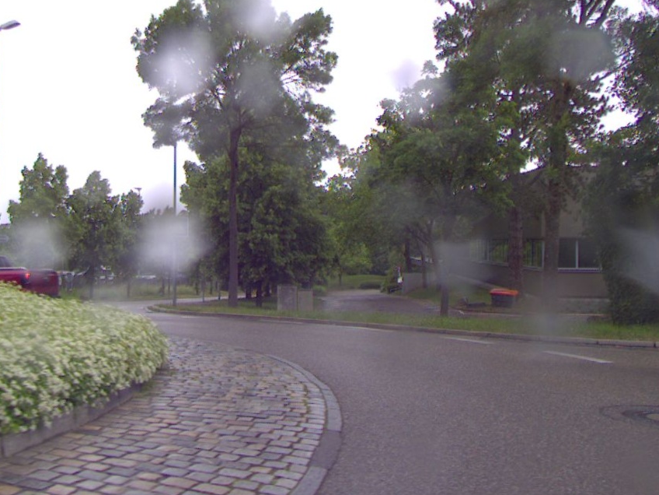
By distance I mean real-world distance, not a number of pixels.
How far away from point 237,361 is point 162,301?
55.1 ft

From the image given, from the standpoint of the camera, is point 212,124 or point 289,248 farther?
point 289,248

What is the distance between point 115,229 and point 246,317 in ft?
133

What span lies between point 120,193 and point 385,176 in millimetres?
45258

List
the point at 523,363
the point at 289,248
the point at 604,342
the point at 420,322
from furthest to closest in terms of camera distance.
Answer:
the point at 289,248, the point at 420,322, the point at 604,342, the point at 523,363

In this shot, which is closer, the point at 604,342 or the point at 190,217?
the point at 604,342

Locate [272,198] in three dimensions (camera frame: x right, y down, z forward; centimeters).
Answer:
(-246, -196, 3183)

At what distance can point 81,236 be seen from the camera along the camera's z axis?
5511 cm

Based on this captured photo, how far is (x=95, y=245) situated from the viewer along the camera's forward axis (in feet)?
185

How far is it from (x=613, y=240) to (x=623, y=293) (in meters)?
1.59

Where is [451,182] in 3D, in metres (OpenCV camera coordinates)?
(4.07, -2.15, 27.56)

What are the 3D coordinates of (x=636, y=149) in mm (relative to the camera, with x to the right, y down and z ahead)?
(8503, -2658, 23530)

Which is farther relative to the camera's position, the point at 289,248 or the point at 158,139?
the point at 289,248

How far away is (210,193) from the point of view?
106 feet

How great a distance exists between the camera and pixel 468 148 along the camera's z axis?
2456cm

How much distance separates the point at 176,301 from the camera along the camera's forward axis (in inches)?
947

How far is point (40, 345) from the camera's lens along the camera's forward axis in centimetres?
579

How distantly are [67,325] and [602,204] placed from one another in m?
21.7

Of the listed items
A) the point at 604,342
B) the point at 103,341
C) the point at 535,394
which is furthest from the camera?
the point at 604,342

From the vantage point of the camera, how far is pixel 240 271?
33320 mm

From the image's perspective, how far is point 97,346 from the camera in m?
6.71

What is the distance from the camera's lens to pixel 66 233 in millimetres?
47070

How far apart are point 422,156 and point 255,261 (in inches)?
328
